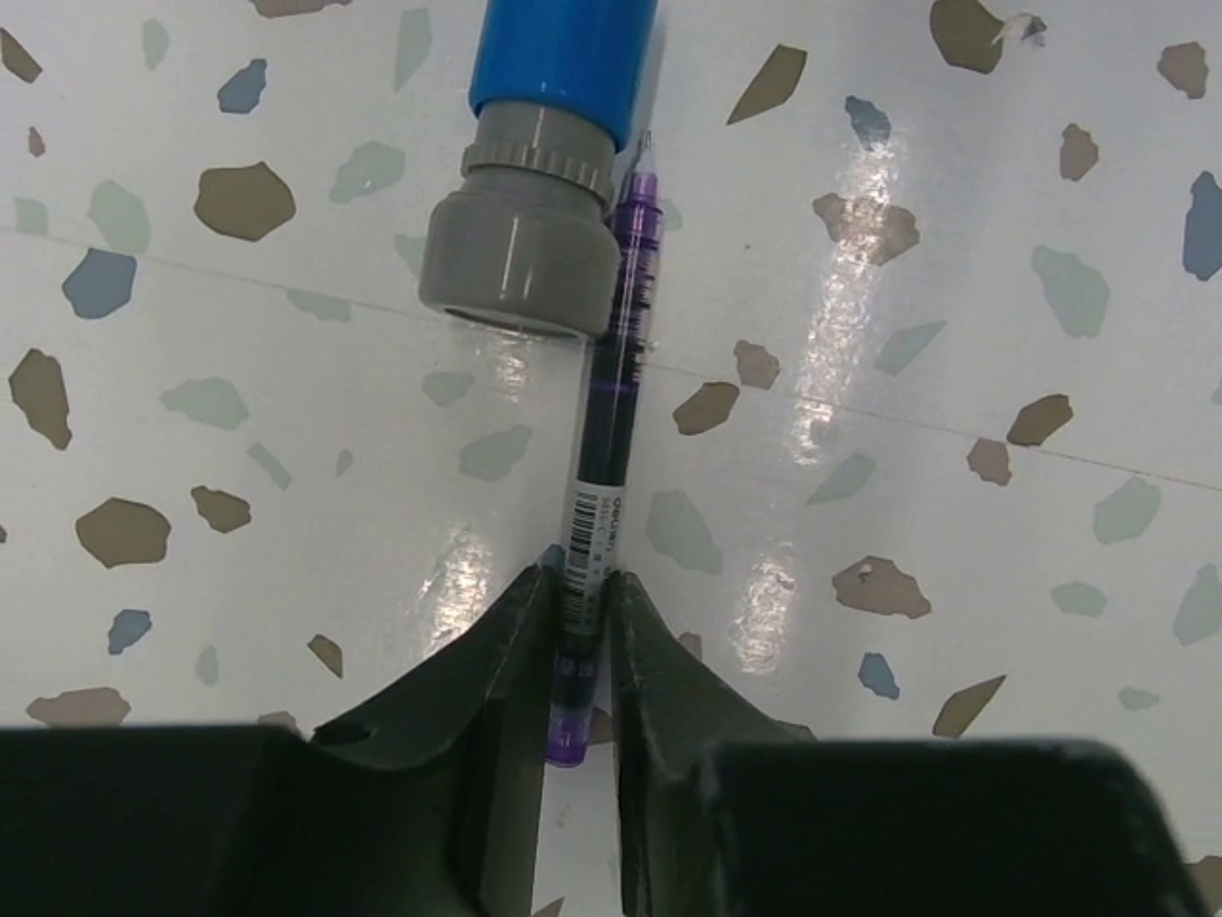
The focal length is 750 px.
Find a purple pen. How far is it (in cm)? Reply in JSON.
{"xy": [617, 358], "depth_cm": 14.0}
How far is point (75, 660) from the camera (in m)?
0.154
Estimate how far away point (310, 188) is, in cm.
14.2
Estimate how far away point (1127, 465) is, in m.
0.150
